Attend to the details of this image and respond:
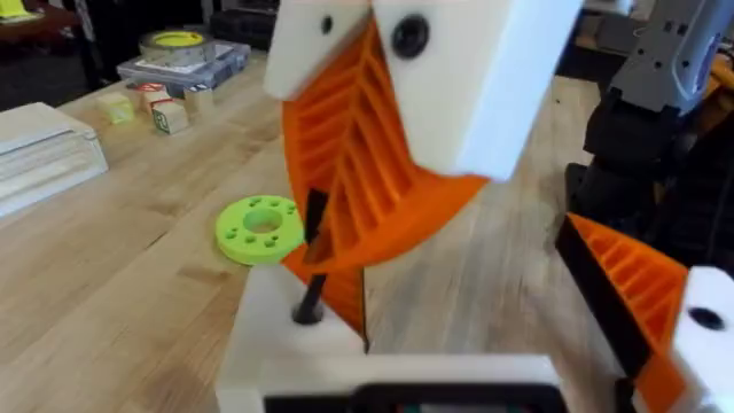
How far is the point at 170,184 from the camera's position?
1.545 ft

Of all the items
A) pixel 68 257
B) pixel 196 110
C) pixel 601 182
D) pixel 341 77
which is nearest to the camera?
pixel 341 77

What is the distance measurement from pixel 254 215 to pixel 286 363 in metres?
0.322

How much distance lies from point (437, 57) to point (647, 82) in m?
0.364

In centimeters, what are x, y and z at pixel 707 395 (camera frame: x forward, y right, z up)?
(12.7, 10.5, -5.6)

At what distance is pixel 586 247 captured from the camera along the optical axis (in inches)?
6.55

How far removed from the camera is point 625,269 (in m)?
0.164

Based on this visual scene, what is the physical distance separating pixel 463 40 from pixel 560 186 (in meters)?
0.481

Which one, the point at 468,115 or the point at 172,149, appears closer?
the point at 468,115

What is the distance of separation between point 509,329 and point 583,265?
19.4 cm

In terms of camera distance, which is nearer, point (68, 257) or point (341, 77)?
point (341, 77)

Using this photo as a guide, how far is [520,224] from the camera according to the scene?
1.511 ft

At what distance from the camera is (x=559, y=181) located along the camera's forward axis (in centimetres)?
53.7

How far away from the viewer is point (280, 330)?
0.120 metres

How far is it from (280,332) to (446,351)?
237 mm

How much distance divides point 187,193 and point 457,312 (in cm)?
31.1

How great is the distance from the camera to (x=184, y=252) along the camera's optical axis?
0.388m

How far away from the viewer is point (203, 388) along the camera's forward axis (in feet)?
0.944

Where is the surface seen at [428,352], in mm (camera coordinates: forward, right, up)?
(324, 50, -110)

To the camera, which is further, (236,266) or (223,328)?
(236,266)

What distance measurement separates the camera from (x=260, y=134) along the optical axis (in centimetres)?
57.5

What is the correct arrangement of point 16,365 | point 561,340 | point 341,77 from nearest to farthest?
point 341,77
point 16,365
point 561,340

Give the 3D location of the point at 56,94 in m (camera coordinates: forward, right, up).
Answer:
(2.556, -1.881, 0.711)
